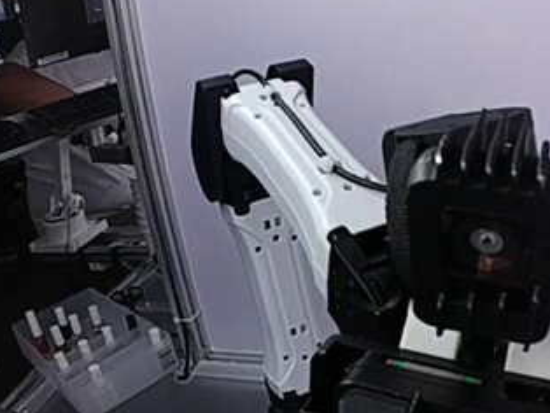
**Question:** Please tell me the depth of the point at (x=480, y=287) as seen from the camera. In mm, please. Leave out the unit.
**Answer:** 134

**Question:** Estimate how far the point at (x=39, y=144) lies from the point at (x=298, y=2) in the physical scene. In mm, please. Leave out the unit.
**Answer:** 519

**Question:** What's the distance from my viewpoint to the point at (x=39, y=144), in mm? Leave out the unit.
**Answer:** 957

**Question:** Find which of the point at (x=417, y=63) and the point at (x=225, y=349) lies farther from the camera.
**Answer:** point at (x=225, y=349)

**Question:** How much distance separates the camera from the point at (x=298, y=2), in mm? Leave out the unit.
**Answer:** 679

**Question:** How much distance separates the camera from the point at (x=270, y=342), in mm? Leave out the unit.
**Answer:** 548

